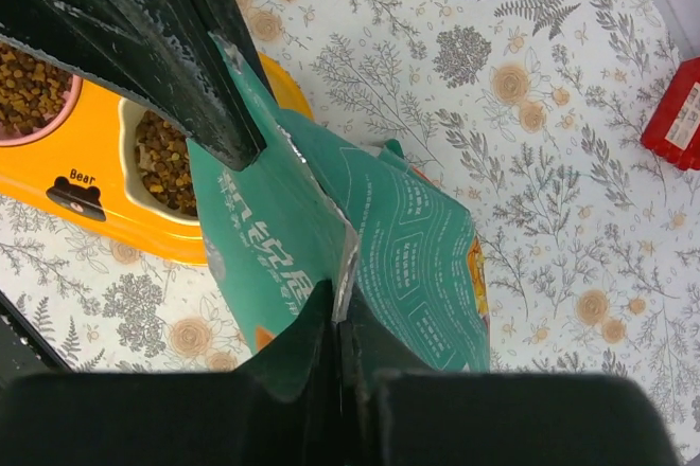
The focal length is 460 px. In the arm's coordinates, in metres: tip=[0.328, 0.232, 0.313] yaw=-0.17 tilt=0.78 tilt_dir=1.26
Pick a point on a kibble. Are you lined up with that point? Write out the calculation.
Kibble: pixel (13, 87)
Where the gripper would land if it went straight down: (299, 220)
Offset right in the image ≈ -0.236 m
Offset up in the image ≈ 0.117 m
Image right, in the arm's axes = (cos(yaw), sin(yaw)) = (cos(-0.17), sin(-0.17)) = (0.986, -0.169)
Image up, in the arm's axes = (-sin(yaw), cos(yaw)) = (0.169, 0.986)
Move = offset right × image right + offset up × image up = -0.236 × (0.986, -0.169) + 0.117 × (0.169, 0.986) = (-0.213, 0.155) m
Goal = tip + move = (0.328, 0.232) + (-0.213, 0.155) = (0.115, 0.387) m
Length of the move = √((-0.213)² + 0.155²) = 0.263 m
Lined up (within 0.02 m)? 0.263 ≥ 0.02, so no
